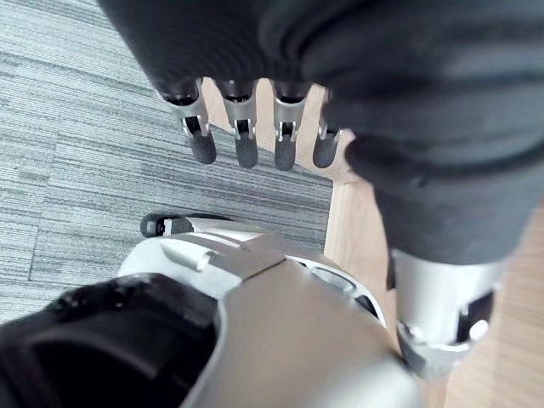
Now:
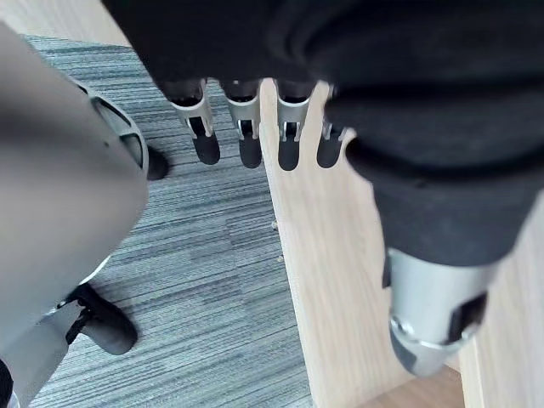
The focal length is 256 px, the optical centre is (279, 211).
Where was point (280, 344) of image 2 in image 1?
out of view
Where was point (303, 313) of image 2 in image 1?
out of view
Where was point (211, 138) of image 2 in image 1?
on the gripper
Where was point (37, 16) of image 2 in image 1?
hidden
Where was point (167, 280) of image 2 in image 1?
hidden
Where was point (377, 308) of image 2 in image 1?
out of view
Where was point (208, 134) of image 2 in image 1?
on the gripper
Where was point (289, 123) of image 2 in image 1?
on the gripper
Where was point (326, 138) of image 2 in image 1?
on the gripper
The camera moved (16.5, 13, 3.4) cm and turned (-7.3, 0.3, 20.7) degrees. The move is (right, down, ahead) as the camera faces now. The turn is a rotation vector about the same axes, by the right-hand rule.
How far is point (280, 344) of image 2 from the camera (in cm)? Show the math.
In image 1: out of view, so can't triangulate
Depth ~ 62.3 cm
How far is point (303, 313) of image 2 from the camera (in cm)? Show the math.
In image 1: out of view, so can't triangulate
Depth ~ 57.4 cm
